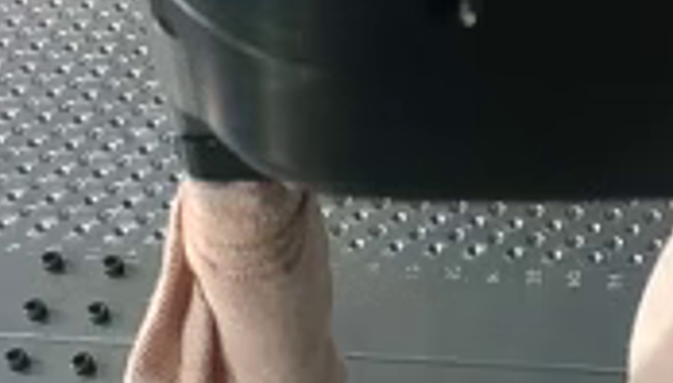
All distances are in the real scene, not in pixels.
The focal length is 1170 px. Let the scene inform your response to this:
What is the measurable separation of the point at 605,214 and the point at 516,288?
0.07 m

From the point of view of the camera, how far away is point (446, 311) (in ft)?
1.84

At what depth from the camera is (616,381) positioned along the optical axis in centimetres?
52.6

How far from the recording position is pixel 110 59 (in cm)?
70.1

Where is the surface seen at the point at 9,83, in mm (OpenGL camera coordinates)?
(-183, 60, -690)

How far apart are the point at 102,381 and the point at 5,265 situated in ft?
0.30

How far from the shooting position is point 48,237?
60.4 centimetres

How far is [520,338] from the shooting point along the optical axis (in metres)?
0.55

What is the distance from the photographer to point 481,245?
1.929 ft

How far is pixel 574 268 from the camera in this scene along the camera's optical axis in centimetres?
57.4

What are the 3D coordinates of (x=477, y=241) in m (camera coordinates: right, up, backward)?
(0.071, -0.025, -0.590)

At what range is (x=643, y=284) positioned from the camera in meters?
0.57

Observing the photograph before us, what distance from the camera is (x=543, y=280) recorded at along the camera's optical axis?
57.0cm

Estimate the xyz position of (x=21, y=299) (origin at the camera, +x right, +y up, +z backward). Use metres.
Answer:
(-0.151, -0.053, -0.576)

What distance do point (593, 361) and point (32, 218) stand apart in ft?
0.96
